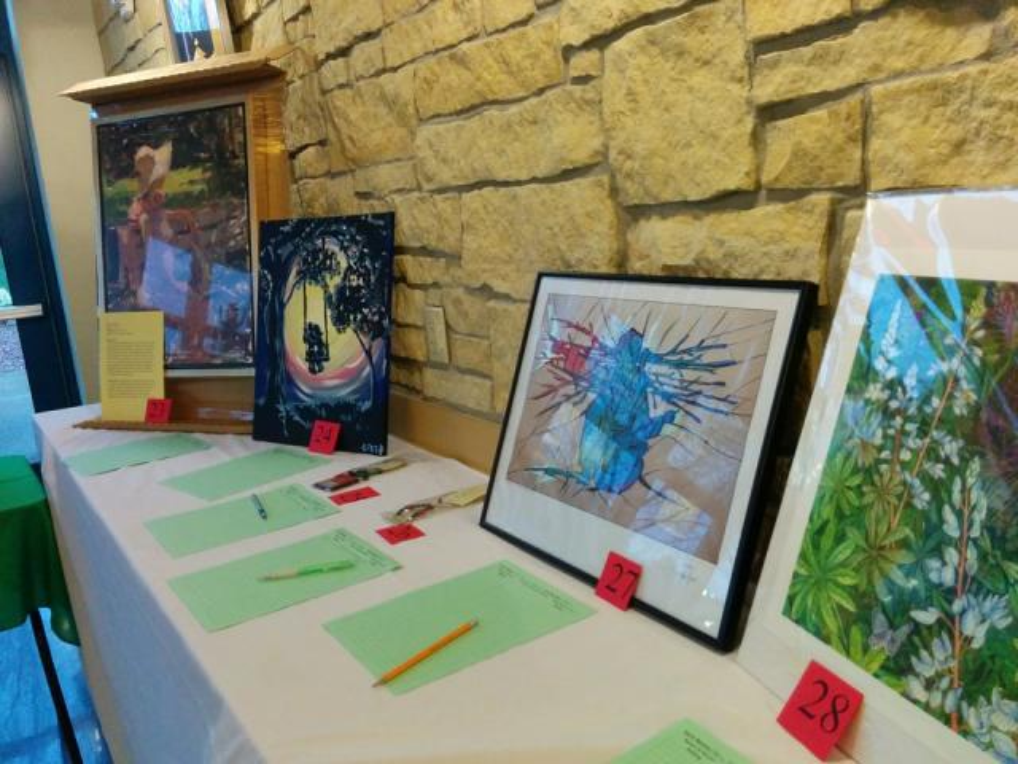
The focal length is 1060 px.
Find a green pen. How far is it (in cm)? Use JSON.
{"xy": [307, 570], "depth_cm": 138.4}
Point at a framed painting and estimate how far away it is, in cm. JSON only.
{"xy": [649, 433], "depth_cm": 129.0}
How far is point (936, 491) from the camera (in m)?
0.981
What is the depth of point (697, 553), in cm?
119.0
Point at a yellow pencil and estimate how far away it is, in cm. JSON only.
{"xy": [425, 653], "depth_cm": 117.3}
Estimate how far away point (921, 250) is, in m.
1.027
